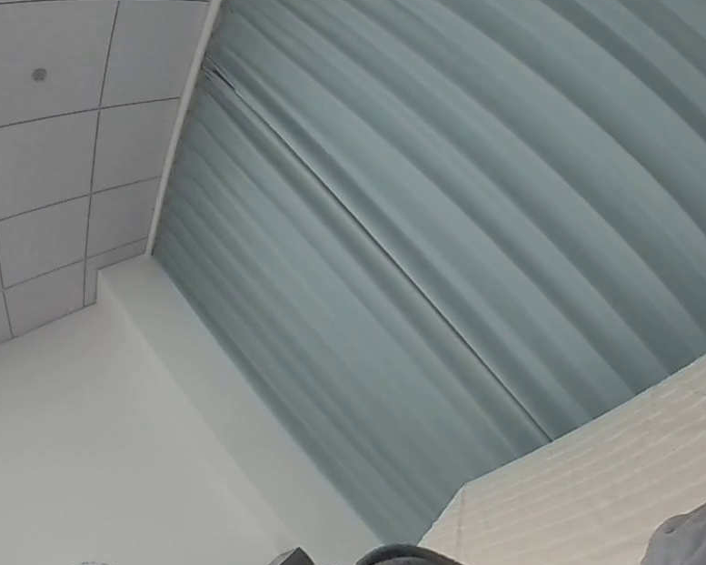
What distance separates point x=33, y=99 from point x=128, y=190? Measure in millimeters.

Roughly 1016 millimeters in a straight line.

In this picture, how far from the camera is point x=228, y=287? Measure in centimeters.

About 302.0 centimeters.

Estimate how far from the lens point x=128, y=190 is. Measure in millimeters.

Its depth is about 2856 millimeters.

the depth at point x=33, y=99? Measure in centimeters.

Roughly 187.8 centimeters.

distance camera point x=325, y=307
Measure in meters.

Somewhere near 2.493 meters.

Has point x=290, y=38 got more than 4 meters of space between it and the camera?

no

